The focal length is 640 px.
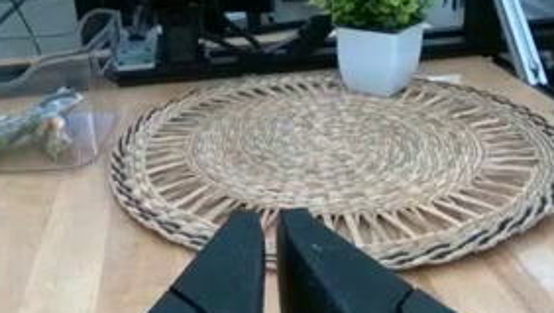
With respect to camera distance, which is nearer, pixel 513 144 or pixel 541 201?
pixel 541 201

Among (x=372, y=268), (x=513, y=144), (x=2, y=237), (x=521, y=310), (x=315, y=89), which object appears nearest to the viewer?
(x=372, y=268)

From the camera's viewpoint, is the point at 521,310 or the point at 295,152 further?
the point at 295,152

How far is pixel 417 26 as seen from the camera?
646mm

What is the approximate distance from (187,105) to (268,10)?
45.1cm

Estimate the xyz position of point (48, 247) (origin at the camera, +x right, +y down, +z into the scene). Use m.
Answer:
(-0.161, 0.064, 0.436)

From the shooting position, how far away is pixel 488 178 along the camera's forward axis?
501 millimetres

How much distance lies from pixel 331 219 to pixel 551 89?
0.35m

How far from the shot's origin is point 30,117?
53.2 cm

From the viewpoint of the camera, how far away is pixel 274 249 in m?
0.41

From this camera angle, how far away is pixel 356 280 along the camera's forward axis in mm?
80

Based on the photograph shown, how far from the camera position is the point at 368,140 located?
0.57 metres

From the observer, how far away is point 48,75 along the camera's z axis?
20.64 inches

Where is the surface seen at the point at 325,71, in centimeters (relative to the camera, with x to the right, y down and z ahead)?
(5.4, -9.9, 74.8)

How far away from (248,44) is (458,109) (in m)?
0.29

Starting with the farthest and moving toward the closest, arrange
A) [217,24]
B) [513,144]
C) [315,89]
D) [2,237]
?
[217,24]
[315,89]
[513,144]
[2,237]

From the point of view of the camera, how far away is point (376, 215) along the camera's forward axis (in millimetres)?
456

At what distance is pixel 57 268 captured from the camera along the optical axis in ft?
1.35

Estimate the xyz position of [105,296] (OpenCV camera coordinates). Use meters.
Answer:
(-0.105, 0.085, 0.384)

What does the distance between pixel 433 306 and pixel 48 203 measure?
1.520 feet

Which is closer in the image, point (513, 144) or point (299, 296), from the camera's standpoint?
point (299, 296)

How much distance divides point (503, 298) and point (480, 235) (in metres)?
0.06

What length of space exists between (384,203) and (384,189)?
0.02m
